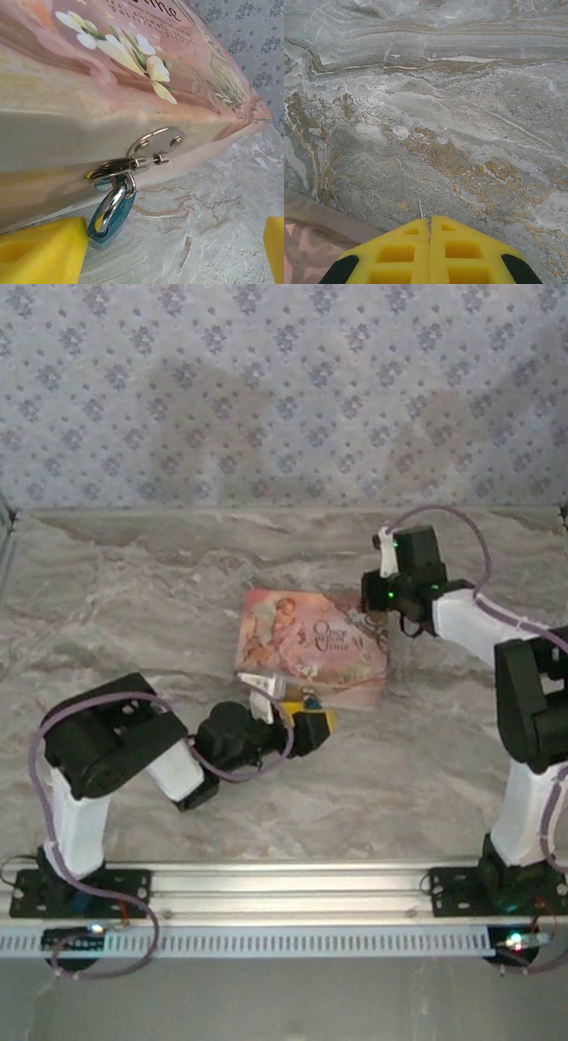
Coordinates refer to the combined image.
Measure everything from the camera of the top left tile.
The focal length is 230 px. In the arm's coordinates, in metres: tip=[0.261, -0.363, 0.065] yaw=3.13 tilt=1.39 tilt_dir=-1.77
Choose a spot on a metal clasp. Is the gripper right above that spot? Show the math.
Metal clasp: pixel (156, 141)
Where the gripper would land: (107, 261)
Gap right in the picture ≈ -0.029 m (measured parallel to the ground, though from here the point appears right of the landing spot)
Gap up in the picture ≈ 0.012 m
Picture right, in the arm's axes = (cos(yaw), sin(yaw)) = (cos(3.13), sin(3.13)) = (-1.000, 0.012)
Picture up, in the arm's axes = (-sin(yaw), cos(yaw)) = (-0.012, -1.000)
Move = gap right * picture right + gap up * picture up = -0.029 * (-1.000, 0.012) + 0.012 * (-0.012, -1.000) = (0.029, -0.012) m
Goal = tip + move = (0.261, -0.363) + (0.029, -0.012) = (0.290, -0.375) m
Length of the move = sqrt(0.029^2 + (-0.012)^2) = 0.031 m
Lined up (within 0.02 m)? 0.031 >= 0.02, so no
